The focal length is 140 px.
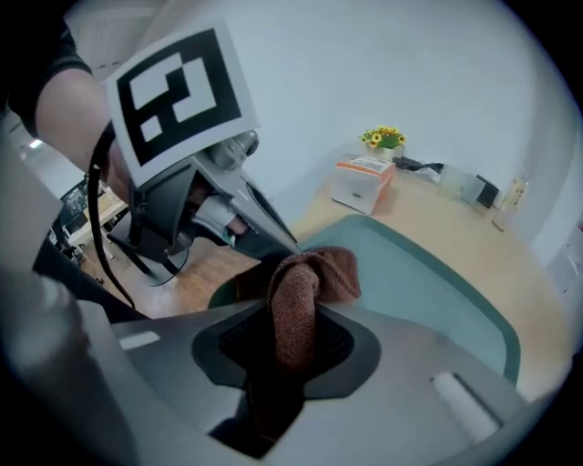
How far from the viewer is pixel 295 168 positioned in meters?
0.88

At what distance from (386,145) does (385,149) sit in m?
0.02

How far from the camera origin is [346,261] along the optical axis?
151mm

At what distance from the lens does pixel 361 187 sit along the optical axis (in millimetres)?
211

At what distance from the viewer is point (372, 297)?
120mm

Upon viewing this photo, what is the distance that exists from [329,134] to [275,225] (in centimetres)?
80.4

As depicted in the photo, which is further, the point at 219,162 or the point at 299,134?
the point at 299,134

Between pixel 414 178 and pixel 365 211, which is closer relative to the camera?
pixel 365 211

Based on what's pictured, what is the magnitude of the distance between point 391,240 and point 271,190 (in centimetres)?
100.4

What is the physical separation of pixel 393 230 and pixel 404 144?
27.76 inches

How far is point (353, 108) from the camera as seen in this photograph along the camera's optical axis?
0.52 meters

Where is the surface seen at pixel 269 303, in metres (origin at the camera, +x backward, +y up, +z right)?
(-0.085, -0.049, -0.015)

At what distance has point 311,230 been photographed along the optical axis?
20.6 centimetres

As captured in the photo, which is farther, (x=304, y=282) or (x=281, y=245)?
(x=281, y=245)

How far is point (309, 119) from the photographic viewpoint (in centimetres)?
65.2

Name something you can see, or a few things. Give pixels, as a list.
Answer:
- brown cloth (309, 278)

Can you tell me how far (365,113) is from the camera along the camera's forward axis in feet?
1.68

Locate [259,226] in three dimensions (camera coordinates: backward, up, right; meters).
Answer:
(-0.091, 0.003, -0.022)
